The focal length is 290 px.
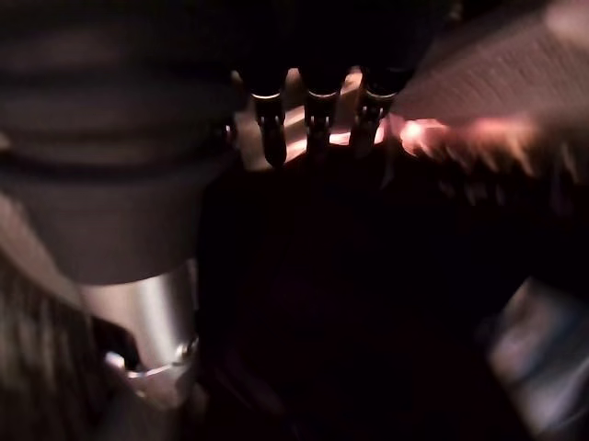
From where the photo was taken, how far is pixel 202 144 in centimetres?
6.1

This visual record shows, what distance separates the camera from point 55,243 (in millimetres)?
64

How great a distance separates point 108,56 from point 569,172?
167mm

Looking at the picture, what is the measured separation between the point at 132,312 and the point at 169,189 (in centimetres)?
3.6

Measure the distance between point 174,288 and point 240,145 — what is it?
9.5cm

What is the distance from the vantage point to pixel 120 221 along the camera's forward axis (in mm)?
61

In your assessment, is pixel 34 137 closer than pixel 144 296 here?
Yes

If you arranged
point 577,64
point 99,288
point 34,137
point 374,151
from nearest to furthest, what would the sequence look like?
1. point 34,137
2. point 99,288
3. point 577,64
4. point 374,151

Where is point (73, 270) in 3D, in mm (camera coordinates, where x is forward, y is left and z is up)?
(68, 48, -8)

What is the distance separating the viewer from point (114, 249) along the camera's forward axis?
65 mm

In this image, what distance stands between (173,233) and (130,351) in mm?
39

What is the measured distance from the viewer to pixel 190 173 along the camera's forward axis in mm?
62

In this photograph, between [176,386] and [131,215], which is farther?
[176,386]

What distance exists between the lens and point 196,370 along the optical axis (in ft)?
0.307

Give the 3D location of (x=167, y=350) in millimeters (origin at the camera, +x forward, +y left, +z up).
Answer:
(84, 32, -33)

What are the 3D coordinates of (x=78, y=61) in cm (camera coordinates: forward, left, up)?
(4.3, 3.0, 2.6)

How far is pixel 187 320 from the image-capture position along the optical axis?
8.4 centimetres

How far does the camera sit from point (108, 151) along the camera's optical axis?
5.2 cm

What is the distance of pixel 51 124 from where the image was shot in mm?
47

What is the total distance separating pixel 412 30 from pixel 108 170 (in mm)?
65

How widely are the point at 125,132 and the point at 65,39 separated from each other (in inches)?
0.57

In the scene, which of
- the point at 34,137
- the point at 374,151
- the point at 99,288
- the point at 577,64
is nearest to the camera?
the point at 34,137

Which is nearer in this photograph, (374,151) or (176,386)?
(176,386)
